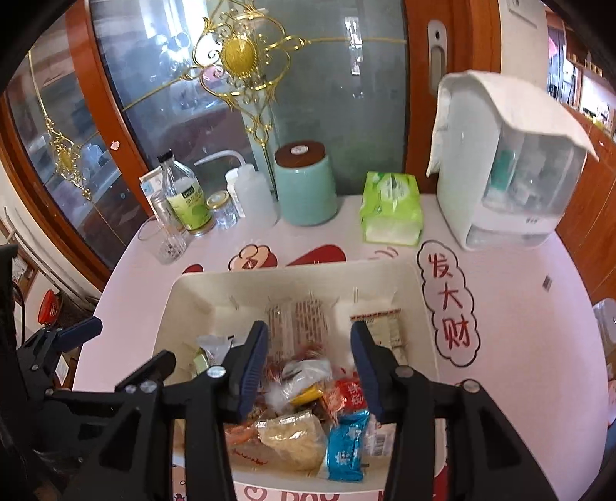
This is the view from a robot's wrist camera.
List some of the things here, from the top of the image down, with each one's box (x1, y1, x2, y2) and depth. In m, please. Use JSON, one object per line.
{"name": "teal canister", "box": [275, 141, 338, 226], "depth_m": 0.369}
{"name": "green labeled bottle", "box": [158, 150, 215, 236], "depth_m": 0.392}
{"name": "white squeeze bottle", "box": [234, 164, 278, 230], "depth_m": 0.393}
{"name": "green tissue pack", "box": [360, 171, 423, 245], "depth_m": 0.346}
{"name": "small glass jar", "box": [206, 190, 238, 229], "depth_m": 0.437}
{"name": "clear drinking glass", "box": [137, 216, 186, 265], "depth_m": 0.441}
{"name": "white cup storage box", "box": [154, 260, 446, 493], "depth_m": 0.348}
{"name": "clear plastic food bag", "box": [266, 295, 328, 362], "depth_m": 0.273}
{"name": "clear plastic food bag", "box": [350, 309, 408, 365], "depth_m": 0.284}
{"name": "clear plastic food bag", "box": [196, 335, 234, 367], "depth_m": 0.251}
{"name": "clear plastic food bag", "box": [264, 358, 332, 413], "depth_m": 0.216}
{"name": "red snack packet", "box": [323, 378, 367, 423], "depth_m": 0.204}
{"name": "blue snack packet", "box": [318, 410, 370, 482], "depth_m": 0.164}
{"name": "clear plastic food bag", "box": [255, 412, 327, 471], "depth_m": 0.183}
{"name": "clear plastic food bag", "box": [363, 414, 396, 457], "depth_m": 0.184}

